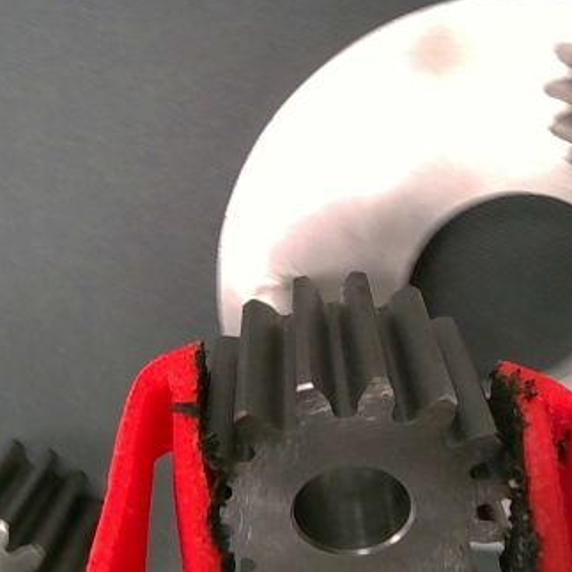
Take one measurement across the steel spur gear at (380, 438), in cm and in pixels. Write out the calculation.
Physical size ≈ 3.2 cm
Opposite edges: (219, 461), (493, 423)
Size in the image = √((493 − 219)² + (461 − 423)²) = 277 px
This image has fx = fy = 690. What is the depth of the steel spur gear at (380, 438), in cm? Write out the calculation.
Depth = focal length × physical size ÷ size in the image = 690 × 3.2 ÷ 277 = 8.0 cm
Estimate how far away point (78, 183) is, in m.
0.173
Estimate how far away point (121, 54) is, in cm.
16.4
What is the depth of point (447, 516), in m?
0.085
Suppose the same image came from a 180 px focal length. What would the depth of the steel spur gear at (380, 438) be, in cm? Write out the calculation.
Depth = focal length × physical size ÷ size in the image = 180 × 3.2 ÷ 277 = 2.1 cm
